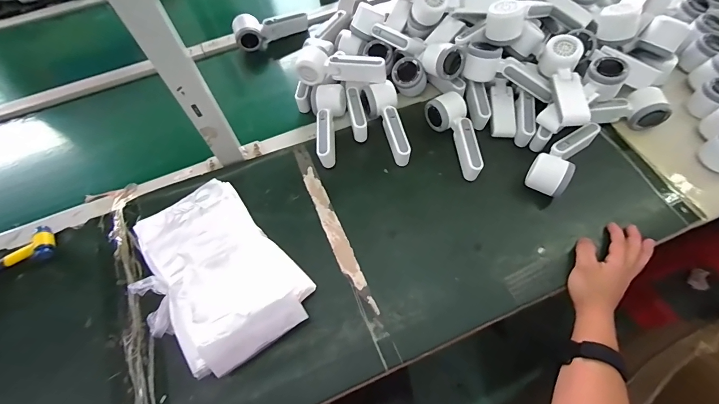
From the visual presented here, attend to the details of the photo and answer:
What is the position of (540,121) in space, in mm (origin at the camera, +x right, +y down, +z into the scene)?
(305, -134, 583)

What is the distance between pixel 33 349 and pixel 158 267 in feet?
0.752

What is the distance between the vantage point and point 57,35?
39.44 inches

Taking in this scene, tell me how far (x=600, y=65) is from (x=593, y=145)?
0.131 m

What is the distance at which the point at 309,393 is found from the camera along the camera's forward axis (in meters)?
0.445

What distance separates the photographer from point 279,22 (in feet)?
2.560

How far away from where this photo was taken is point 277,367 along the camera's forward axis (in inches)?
18.07

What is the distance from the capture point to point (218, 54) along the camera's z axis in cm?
81.0

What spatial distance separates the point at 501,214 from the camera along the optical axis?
22.24 inches

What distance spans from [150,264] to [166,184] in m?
0.178

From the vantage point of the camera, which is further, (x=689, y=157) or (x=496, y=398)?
(x=496, y=398)

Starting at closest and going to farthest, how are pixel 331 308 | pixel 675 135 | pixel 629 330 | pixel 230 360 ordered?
pixel 230 360 → pixel 331 308 → pixel 675 135 → pixel 629 330

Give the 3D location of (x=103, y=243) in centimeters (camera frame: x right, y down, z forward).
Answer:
(-41.2, 6.6, 56.0)

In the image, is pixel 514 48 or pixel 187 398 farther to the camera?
pixel 514 48

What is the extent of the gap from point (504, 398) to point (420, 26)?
3.494 feet

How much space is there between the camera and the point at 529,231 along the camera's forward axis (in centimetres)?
55.3

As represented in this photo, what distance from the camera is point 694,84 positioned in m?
0.645

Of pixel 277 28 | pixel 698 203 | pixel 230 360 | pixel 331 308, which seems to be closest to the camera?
pixel 230 360

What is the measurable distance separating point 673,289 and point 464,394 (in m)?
0.823

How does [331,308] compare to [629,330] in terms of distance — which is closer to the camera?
[331,308]

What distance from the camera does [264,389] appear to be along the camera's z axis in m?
0.441

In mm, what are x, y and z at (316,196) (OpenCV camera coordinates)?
(-73, -10, 592)

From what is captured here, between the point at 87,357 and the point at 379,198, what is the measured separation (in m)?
0.480
